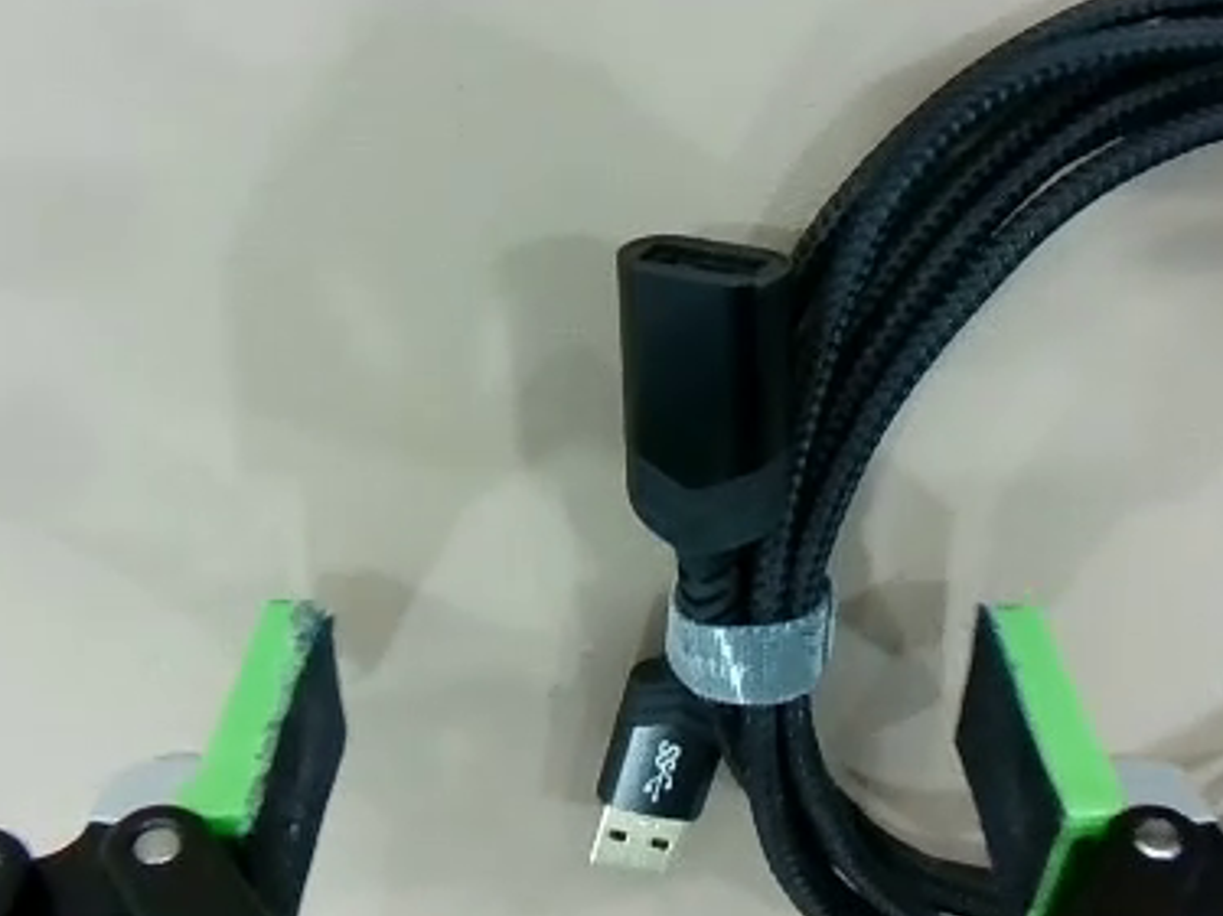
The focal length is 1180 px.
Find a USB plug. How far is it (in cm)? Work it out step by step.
Location: (660, 761)
Endpoints: (608, 756), (708, 785)
Size in pixels = sqrt((708 - 608)^2 + (785 - 756)^2) = 104 px
Real size: about 1.4 cm
Distance = focal length * real size / size in pixels = 1180 * 1.4 / 104 = 15.9 cm
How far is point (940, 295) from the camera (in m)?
0.127
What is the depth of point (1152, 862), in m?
0.091
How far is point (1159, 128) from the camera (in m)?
0.123
